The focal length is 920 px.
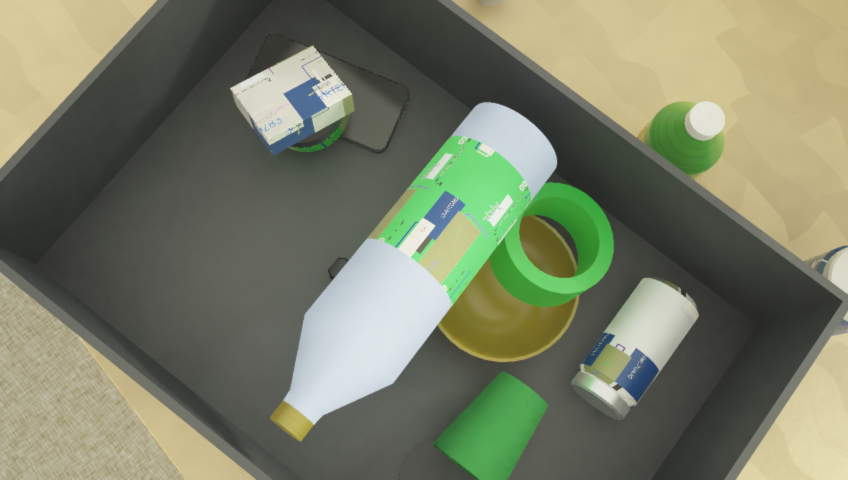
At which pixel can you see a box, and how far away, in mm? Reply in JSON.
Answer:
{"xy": [293, 99], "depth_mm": 822}

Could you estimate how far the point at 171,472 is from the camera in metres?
1.450

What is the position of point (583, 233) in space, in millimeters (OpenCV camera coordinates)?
(147, -6, 849)

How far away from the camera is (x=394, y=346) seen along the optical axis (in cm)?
69.5

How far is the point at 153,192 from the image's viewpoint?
89.5cm

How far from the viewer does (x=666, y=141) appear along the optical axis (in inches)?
31.56

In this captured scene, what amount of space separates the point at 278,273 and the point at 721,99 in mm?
488

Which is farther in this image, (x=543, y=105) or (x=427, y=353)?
(x=427, y=353)

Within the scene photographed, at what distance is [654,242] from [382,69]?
0.323m

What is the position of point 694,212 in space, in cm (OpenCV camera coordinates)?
(23.1, -2.4, 78.6)

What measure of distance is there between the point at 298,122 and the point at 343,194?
117mm

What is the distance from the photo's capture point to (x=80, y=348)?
58.31 inches

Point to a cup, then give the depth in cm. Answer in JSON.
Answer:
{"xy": [493, 429], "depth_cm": 79.6}

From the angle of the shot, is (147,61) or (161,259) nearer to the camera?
(147,61)

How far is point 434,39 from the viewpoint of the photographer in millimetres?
845

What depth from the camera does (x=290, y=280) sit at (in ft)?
2.904

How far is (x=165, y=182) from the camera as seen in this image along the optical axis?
2.945 ft

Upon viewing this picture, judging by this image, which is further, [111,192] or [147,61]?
[111,192]

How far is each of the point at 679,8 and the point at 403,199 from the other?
1.386ft
